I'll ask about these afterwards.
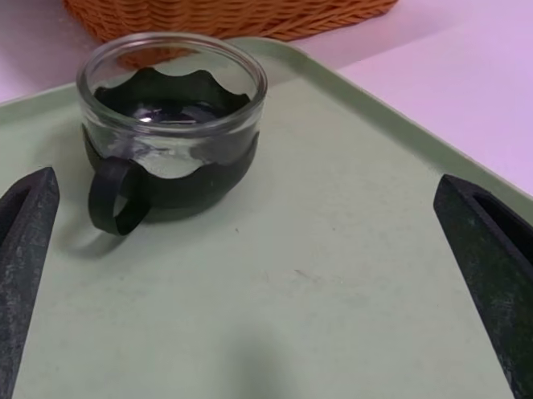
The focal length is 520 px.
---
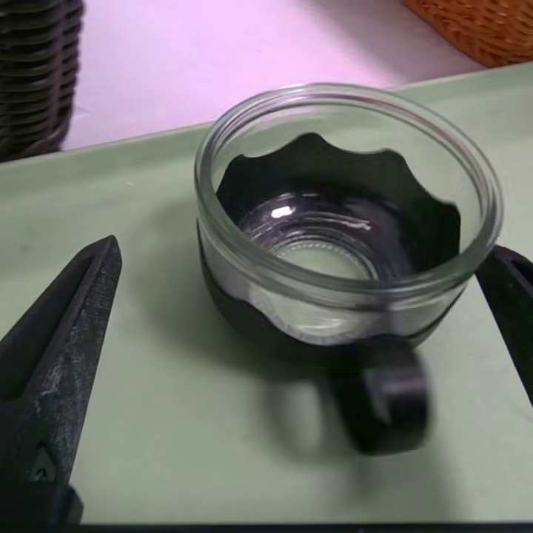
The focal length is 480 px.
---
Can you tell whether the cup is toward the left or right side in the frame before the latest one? Left
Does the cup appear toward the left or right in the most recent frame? Right
